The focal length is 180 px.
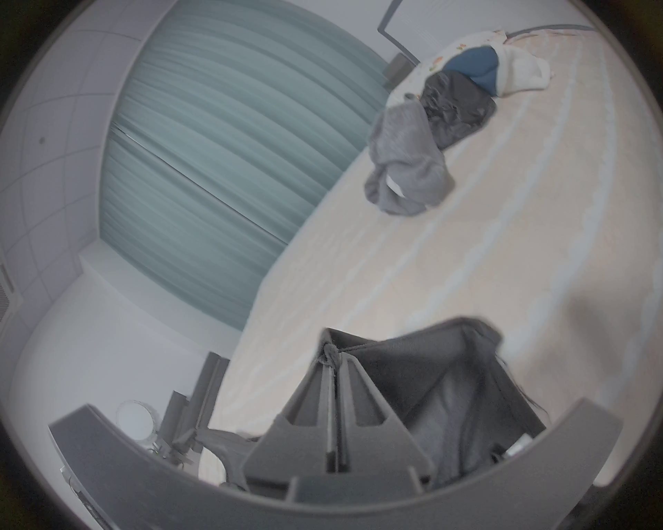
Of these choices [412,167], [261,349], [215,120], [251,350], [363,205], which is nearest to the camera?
[412,167]

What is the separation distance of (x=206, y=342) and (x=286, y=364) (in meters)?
2.269

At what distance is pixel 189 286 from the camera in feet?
5.878

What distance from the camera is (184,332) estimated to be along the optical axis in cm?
174.0

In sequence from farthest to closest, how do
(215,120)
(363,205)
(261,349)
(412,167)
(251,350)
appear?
(215,120)
(251,350)
(261,349)
(363,205)
(412,167)

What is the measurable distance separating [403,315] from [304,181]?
132.0 cm

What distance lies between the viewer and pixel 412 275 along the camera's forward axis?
0.199 m

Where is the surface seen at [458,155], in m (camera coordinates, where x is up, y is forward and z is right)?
(0.176, 0.224, 0.206)

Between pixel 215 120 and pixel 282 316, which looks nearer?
pixel 282 316

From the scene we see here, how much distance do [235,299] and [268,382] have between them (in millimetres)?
1886

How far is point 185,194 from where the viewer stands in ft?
4.100

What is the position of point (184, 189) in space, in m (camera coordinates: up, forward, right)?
(0.655, 1.222, -1.282)

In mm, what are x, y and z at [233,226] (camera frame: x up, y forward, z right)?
(340, 1450, -862)

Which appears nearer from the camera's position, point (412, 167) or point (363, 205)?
point (412, 167)

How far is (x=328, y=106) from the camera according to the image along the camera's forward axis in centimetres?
101.9

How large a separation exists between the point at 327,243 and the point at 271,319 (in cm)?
32.7

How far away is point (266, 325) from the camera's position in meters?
0.611

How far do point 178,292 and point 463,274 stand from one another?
2656mm

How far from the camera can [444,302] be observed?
0.148m

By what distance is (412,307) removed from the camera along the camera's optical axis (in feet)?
0.579

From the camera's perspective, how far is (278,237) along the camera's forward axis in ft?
5.023

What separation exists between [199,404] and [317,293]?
2.152 meters
